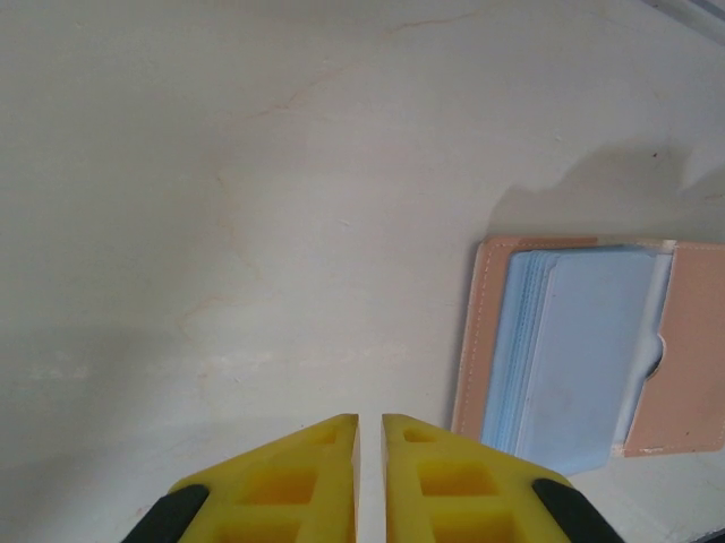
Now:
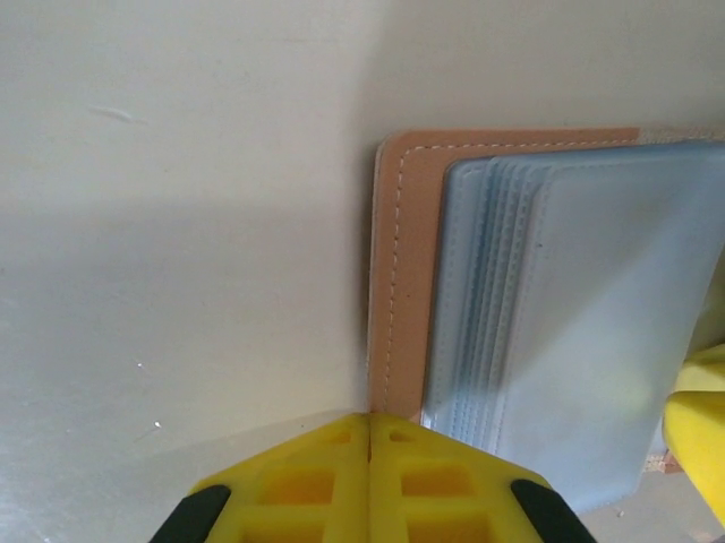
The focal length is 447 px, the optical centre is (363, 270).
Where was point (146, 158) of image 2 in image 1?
[353, 242]
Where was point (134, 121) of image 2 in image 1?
[352, 225]
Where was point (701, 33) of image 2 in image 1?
[615, 195]
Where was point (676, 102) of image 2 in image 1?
[604, 229]
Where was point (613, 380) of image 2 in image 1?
[573, 389]
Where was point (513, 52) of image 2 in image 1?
[521, 201]
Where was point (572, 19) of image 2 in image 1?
[550, 187]
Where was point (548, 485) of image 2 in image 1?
on the gripper
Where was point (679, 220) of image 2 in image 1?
[606, 294]
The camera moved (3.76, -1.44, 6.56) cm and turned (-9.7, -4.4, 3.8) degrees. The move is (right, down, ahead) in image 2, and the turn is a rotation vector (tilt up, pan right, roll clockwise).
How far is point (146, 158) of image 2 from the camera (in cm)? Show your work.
Match in image 1: (353, 242)
Lens distortion: small
With the camera's turn undone = (353, 242) rotated by (9.7, 4.4, -3.8) degrees = (383, 164)
Shift in x = 383 - 146 = 237 px
Pixels from centre = 383 - 363 = 20 px
Depth = (focal length × move right - pixels from centre × move ahead) / shift = (447 × 3.76 - 20 × 6.56) / 237 = (1680.72 - 131.2) / 237 = 1549.52 / 237 = 6.5 cm
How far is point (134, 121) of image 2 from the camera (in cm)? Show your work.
Match in image 1: (352, 225)
Lens distortion: small
With the camera's turn undone = (352, 225) rotated by (9.7, 4.4, -3.8) degrees = (381, 146)
Shift in x = 381 - 134 = 247 px
Pixels from centre = 381 - 363 = 18 px
Depth = (focal length × move right - pixels from centre × move ahead) / shift = (447 × 3.76 - 18 × 6.56) / 247 = (1680.72 - 118.08) / 247 = 1562.64 / 247 = 6.3 cm
